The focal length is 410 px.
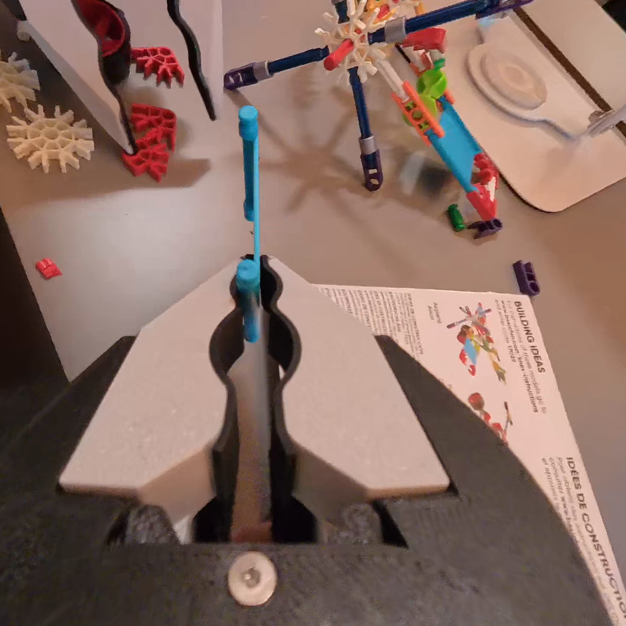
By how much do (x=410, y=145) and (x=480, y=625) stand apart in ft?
0.937

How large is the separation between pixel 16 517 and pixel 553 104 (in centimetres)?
45.7

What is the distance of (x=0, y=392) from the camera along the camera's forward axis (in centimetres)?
12.3

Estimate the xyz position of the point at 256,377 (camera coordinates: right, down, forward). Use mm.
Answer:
(-27, 29, 182)

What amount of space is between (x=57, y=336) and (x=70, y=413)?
0.338ft

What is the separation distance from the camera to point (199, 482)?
69mm

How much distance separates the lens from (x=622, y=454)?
0.254 m

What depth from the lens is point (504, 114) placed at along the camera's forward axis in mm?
343

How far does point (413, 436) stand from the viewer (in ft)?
0.248

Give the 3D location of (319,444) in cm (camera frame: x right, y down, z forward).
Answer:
(0.0, 2.3, 7.2)

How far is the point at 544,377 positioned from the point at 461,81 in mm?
245

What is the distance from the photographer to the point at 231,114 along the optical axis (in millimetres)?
235

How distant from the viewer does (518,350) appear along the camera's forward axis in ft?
0.747

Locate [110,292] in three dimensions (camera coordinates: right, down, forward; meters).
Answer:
(-0.090, -0.009, 0.168)

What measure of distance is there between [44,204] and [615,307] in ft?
1.158

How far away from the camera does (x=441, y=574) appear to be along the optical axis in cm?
5.4

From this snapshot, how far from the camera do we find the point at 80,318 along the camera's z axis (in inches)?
6.27
